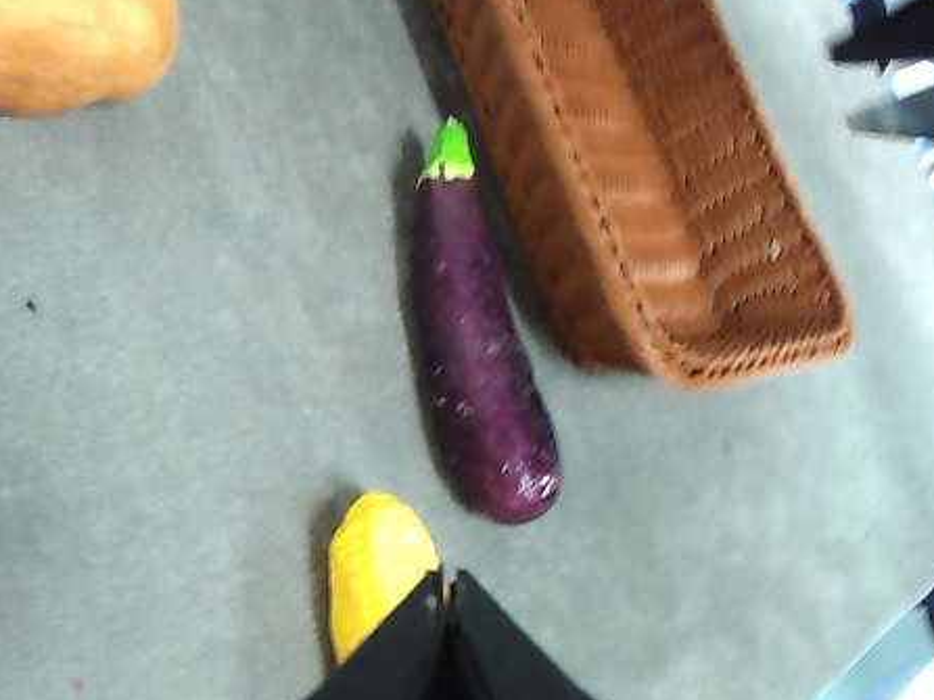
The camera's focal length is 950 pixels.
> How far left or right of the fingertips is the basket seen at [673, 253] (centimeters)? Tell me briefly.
Approximately 12.3cm right.
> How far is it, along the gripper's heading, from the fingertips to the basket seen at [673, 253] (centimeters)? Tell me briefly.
Still 39.6cm.
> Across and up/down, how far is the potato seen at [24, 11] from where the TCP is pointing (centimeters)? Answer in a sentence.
Slide 11.5cm left and 8.3cm up.
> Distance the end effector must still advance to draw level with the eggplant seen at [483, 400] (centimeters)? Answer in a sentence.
The eggplant seen at [483, 400] is 21.3cm ahead.
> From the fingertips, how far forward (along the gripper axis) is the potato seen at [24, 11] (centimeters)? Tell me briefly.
16.6cm.
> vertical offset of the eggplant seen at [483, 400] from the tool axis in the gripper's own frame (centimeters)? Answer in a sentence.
Shift 4.6cm down.
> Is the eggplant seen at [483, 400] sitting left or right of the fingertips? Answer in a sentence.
That's right.
